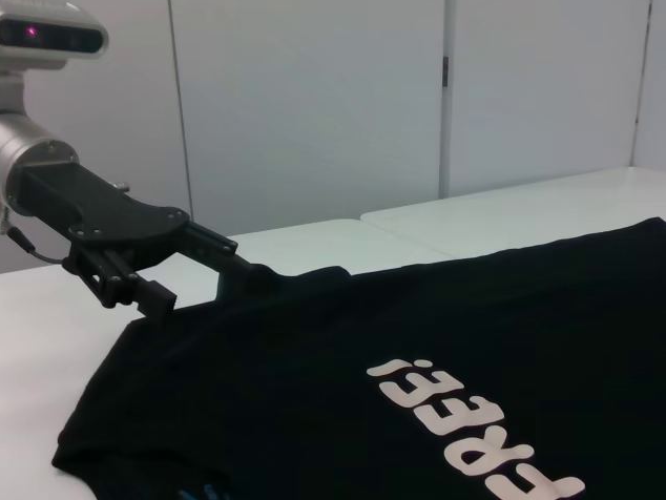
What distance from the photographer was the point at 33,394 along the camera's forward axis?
1.525 ft

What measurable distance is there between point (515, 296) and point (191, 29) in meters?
0.51

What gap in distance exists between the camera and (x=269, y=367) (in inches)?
19.01

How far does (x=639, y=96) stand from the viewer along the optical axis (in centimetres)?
111.2

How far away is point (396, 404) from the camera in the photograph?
1.404 feet

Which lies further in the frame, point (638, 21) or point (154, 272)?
point (638, 21)

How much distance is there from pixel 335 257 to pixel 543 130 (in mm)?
518

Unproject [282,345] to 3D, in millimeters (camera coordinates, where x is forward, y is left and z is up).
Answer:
(515, 41, -77)

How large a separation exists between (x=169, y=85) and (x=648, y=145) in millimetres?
815

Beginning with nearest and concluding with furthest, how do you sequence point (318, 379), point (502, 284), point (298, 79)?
point (318, 379)
point (502, 284)
point (298, 79)

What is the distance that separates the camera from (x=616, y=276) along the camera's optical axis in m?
0.64

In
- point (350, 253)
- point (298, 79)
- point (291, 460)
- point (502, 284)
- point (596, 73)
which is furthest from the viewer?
point (596, 73)

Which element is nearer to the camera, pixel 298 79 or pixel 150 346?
pixel 150 346

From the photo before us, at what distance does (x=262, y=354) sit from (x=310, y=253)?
0.874ft

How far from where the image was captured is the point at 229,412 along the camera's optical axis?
1.396ft

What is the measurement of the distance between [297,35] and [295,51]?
0.071 ft

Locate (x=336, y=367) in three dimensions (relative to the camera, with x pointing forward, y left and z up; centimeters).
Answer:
(47.8, -0.3, -8.8)

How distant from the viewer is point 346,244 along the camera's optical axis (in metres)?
0.79

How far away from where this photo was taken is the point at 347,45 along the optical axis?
88.6cm

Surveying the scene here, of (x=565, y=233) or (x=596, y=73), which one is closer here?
(x=565, y=233)

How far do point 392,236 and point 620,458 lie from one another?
1.549 ft

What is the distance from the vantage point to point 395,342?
1.684ft

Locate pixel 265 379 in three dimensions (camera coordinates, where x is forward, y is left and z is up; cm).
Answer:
(46.4, 4.9, -9.5)
